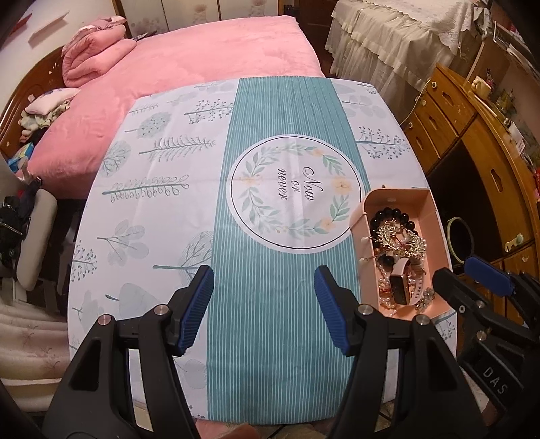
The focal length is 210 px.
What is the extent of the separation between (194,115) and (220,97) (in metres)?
0.08

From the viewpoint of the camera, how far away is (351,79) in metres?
1.23

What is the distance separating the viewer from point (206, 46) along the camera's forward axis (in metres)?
0.89

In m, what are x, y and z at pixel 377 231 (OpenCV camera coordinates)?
(0.148, 0.025, 0.245)

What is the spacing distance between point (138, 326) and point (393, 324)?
10.4 centimetres

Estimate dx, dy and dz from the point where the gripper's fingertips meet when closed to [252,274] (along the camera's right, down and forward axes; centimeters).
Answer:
(-1.5, 4.1, 11.5)

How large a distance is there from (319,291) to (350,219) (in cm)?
19.3

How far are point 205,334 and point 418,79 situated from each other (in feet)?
4.37

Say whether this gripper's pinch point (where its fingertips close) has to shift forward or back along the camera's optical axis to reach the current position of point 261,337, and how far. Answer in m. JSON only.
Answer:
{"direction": "forward", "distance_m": 0.081}

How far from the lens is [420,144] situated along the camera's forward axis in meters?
0.81

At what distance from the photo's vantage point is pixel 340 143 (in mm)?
335

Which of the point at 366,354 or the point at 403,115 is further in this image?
the point at 403,115

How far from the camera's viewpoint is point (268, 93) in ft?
1.33

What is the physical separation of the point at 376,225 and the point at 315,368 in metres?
0.20

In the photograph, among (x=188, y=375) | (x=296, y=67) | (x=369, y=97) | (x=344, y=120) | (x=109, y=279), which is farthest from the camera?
(x=296, y=67)

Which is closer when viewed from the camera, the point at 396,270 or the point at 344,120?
the point at 396,270

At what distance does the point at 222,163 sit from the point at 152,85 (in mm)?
759

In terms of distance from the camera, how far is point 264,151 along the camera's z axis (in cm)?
32.7

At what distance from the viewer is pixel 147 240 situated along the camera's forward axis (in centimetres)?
26.6

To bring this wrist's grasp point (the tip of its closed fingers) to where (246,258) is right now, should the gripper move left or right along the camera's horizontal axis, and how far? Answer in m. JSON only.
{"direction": "left", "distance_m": 0.023}

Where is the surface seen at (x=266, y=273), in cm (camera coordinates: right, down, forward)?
(0.1, 7.3, 24.6)

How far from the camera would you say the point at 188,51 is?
34.18 inches

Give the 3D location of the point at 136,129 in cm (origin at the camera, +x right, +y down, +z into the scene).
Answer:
(-29.2, -18.8, 37.8)

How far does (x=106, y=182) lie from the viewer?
0.32 metres

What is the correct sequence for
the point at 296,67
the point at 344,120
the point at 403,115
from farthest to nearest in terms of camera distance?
1. the point at 403,115
2. the point at 296,67
3. the point at 344,120

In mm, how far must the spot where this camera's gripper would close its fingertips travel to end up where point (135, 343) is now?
90

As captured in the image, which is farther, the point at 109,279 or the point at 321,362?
the point at 109,279
